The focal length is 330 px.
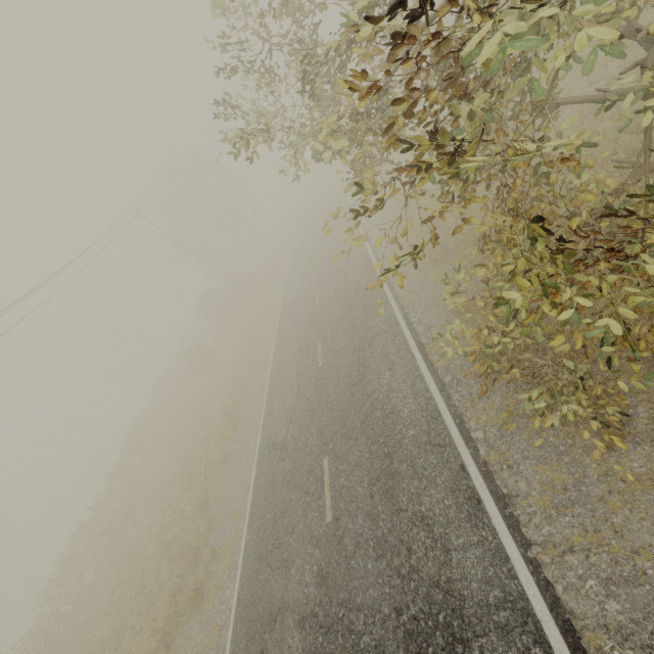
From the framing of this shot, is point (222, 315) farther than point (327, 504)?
Yes

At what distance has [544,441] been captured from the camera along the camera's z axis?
19.0 feet

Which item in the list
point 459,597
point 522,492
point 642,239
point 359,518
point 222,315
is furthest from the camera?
point 222,315

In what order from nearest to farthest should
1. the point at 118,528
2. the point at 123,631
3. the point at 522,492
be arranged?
the point at 522,492
the point at 123,631
the point at 118,528

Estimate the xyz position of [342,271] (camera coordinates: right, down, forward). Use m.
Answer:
(0.84, -2.96, 17.38)

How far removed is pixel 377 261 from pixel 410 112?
41.5ft

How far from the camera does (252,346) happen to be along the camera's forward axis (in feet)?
70.7

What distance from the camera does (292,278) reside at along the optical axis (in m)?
23.9

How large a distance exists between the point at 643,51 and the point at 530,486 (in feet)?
44.8

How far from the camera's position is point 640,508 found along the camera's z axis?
446 cm

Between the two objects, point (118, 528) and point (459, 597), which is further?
point (118, 528)

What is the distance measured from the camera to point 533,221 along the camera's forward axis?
2025 mm

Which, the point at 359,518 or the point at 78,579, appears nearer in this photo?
the point at 359,518

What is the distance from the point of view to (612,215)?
2.68 m

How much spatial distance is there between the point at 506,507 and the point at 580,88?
14.0 m

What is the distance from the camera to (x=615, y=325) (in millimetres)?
2812

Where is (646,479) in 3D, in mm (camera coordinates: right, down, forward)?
(4478, 2142, 4586)

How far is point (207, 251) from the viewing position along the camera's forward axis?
31766 mm

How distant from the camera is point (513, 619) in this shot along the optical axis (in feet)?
14.9

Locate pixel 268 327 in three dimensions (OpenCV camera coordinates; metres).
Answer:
(-3.84, 0.03, 21.38)
